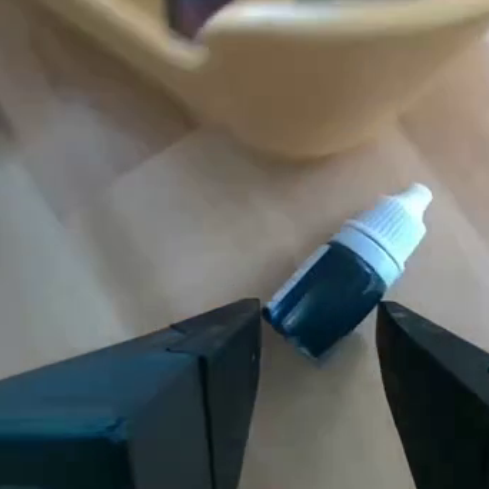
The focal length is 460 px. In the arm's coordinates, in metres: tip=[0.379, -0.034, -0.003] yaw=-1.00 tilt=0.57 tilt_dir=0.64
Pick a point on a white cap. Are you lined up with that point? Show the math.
White cap: at (388, 229)
Going straight down, the gripper lands at: (323, 317)
Offset right in the image ≈ 0.015 m
Offset up in the image ≈ 0.019 m
Image right, in the arm's axes = (cos(yaw), sin(yaw)) = (cos(-1.00), sin(-1.00)) = (0.540, -0.841)
Image up, in the arm's axes = (-sin(yaw), cos(yaw)) = (0.841, 0.540)
Move = offset right × image right + offset up × image up = 0.015 × (0.540, -0.841) + 0.019 × (0.841, 0.540) = (0.024, -0.002) m
Target = tip + move = (0.379, -0.034) + (0.024, -0.002) = (0.403, -0.036) m
Distance to move = √(0.024² + (-0.002)²) = 0.024 m
Lined up (within 0.02 m)? 0.024 ≥ 0.02, so no
